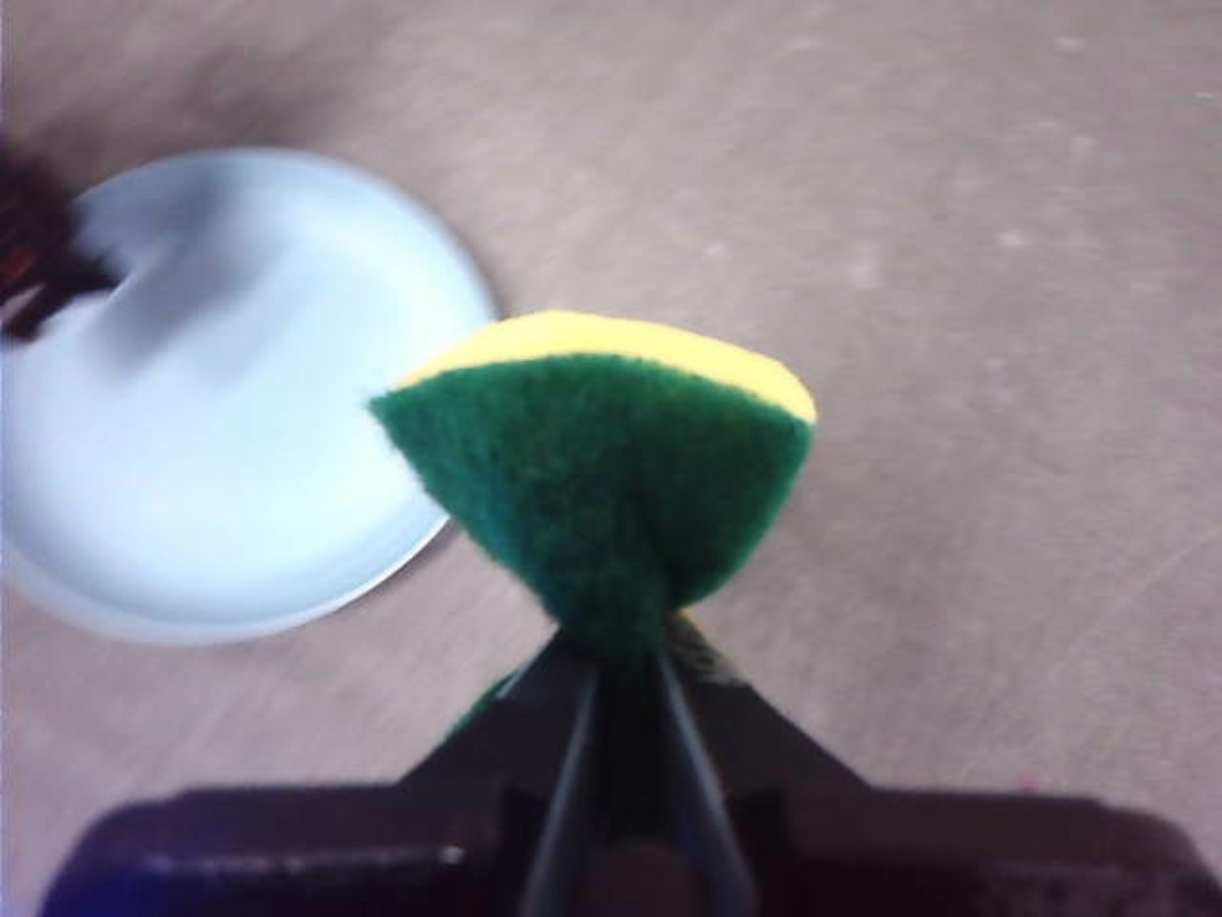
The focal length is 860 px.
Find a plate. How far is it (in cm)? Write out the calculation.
Pixel: (210, 461)
Endpoints: (176, 644), (294, 152)
Span in the image = sqrt((294 - 176)^2 + (644 - 152)^2) = 506 px
True span ≈ 20.1 cm
Depth = focal length * true span / span in the image = 860 * 20.1 / 506 = 34.2 cm
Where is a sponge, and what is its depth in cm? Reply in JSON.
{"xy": [611, 480], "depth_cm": 9.8}
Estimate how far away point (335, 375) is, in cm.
35.5
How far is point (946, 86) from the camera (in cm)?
47.1
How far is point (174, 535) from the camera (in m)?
0.33
